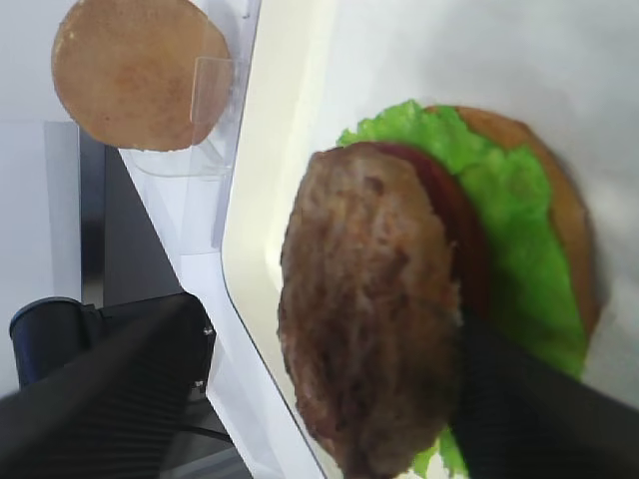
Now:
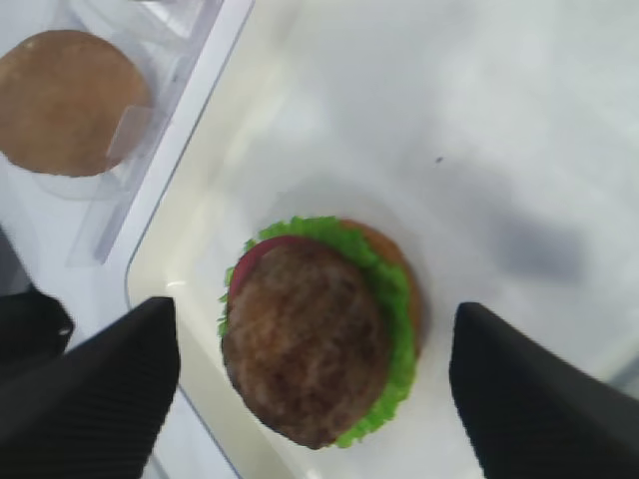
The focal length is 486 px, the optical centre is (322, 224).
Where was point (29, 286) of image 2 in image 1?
[180, 287]
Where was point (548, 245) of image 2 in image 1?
out of view
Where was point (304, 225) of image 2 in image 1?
[374, 125]
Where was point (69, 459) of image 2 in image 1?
on the gripper
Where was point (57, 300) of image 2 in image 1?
[197, 299]
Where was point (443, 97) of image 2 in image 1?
out of view
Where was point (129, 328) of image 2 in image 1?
on the gripper
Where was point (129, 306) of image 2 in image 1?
[227, 288]
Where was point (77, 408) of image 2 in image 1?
on the gripper
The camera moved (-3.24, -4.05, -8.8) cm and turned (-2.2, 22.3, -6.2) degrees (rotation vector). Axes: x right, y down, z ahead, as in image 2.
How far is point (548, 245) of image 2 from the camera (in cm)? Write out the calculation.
In image 1: out of view, so can't triangulate
Estimated depth ≈ 20.1 cm
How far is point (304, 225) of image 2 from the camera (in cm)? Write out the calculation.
In image 1: (374, 125)
Lens distortion: small
Corrected for the turn = (374, 125) rotated by (2.2, -22.3, 6.2) degrees = (193, 98)
Disparity in y = 98 − 225 = -127 px
Pixels from centre = 98 − 224 = -126 px
Depth = (focal length × move down − pixels from centre × move ahead) / disparity = (486 × (-4.05) − (-126) × (-8.8)) / (-127) = (-1968.3 − 1108.8) / (-127) = -3077.1 / (-127) = 24.2 cm
